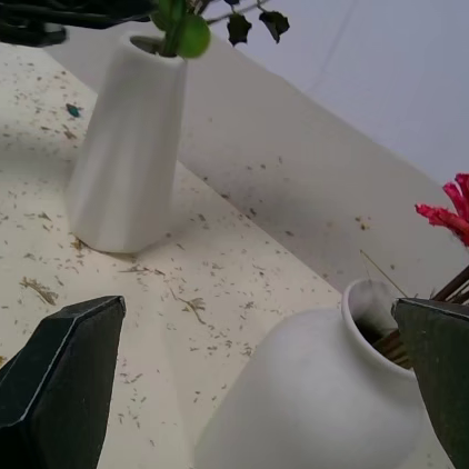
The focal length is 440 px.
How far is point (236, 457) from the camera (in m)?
0.20
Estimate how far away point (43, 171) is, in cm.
36.6
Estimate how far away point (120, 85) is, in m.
0.26
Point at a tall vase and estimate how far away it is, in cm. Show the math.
Pixel: (125, 169)
Endpoints: (112, 251), (139, 36)
Apparent span = √((139 - 112)² + (251 - 36)²) = 217 px
Real span ≈ 14.1 cm
Depth = focal length · real span / apparent span = 440 · 14.1 / 217 = 28.6 cm
